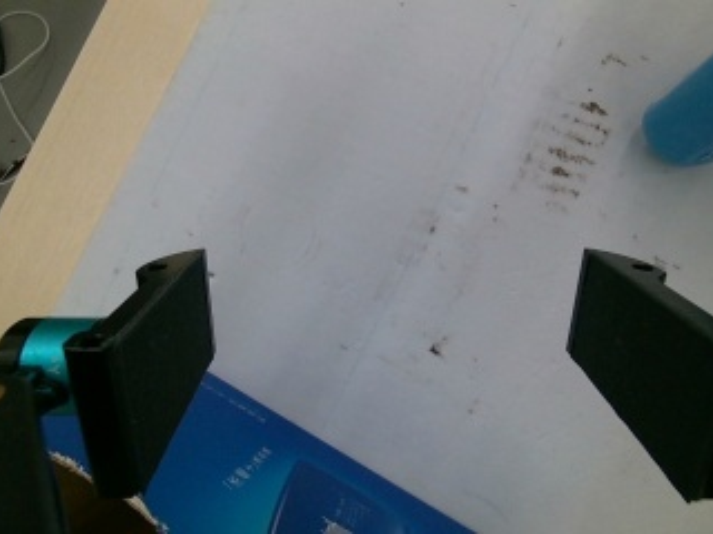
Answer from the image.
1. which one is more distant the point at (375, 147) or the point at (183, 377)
The farther one is the point at (375, 147).
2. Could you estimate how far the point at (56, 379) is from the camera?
It's about 2.9 inches away.
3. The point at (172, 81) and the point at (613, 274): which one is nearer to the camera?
The point at (613, 274) is the nearer one.
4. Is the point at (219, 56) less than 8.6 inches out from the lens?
No
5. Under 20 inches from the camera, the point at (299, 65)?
Yes
